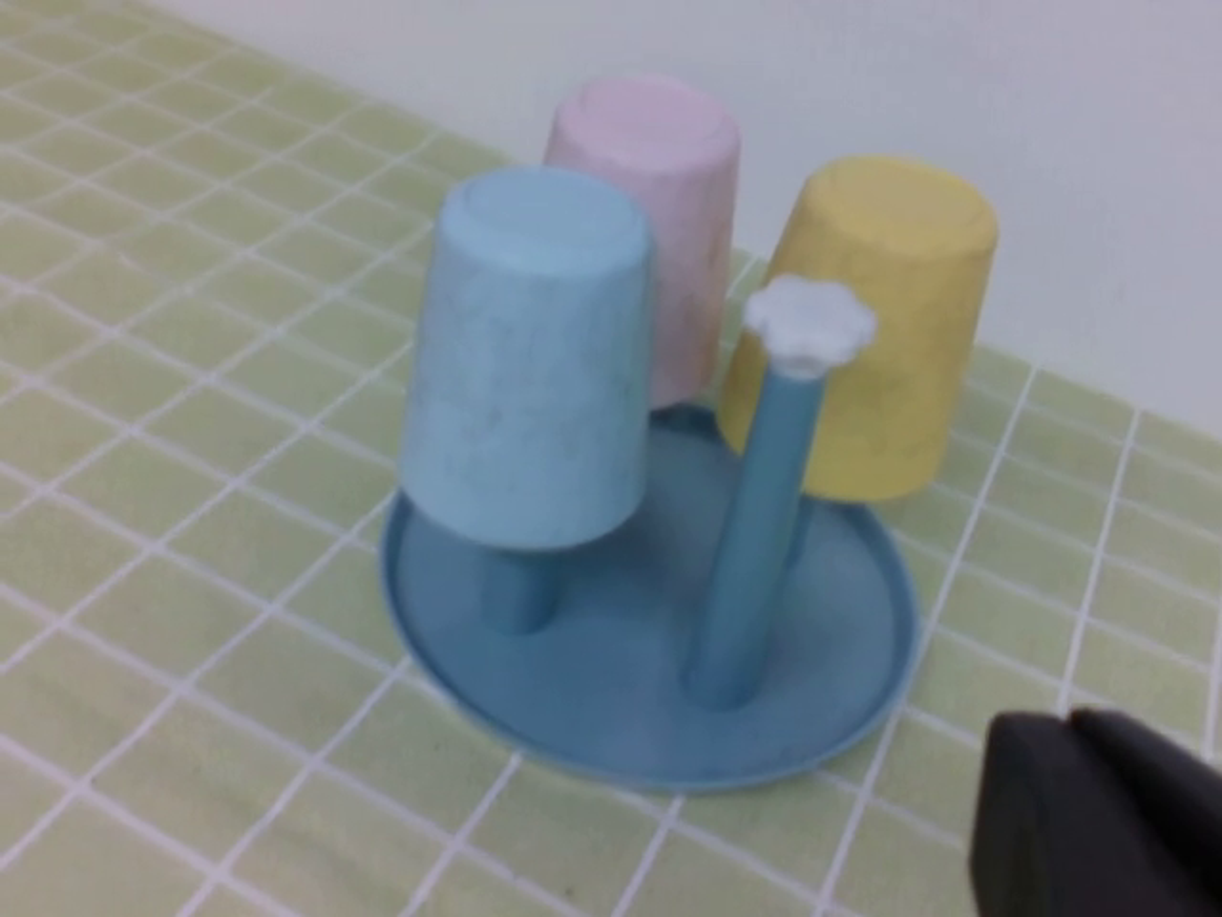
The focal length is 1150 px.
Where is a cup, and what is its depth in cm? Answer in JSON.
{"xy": [526, 354], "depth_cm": 29.7}
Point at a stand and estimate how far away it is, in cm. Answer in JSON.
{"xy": [575, 705], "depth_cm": 36.9}
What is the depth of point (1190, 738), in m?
0.40
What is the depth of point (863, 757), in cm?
37.3
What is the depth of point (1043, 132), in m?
0.50
